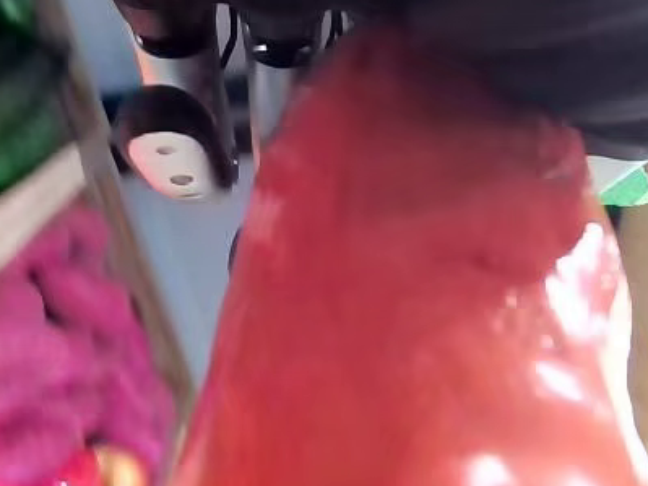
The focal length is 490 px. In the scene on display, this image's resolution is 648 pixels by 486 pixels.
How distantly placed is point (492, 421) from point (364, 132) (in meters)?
0.044

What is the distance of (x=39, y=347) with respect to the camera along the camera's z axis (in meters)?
0.369

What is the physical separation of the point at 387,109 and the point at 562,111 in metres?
0.030

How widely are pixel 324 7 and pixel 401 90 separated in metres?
0.018

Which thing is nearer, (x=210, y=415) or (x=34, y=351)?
(x=210, y=415)

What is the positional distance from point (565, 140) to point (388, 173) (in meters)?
0.035

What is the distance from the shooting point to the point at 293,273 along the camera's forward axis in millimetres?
73

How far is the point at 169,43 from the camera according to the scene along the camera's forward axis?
0.121 meters

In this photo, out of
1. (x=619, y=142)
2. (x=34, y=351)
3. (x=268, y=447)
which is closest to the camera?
(x=268, y=447)

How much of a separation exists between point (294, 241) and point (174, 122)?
0.084m

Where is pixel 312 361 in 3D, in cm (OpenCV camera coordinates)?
(-0.1, 1.5, 6.3)

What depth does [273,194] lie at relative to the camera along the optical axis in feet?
0.269

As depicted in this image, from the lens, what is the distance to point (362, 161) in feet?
0.236

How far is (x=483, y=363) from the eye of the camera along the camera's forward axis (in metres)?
0.059

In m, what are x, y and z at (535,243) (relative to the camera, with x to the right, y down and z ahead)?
(0.032, 0.000, 0.072)

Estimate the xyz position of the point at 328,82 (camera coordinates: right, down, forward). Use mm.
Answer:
(1, -26, 80)

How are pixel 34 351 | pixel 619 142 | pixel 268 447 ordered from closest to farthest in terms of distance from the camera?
pixel 268 447, pixel 619 142, pixel 34 351

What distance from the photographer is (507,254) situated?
0.071 meters

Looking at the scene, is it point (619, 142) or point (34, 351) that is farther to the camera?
point (34, 351)

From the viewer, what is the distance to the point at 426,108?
0.252 ft

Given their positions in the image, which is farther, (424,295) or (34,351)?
(34,351)

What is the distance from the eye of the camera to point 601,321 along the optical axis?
0.068 m
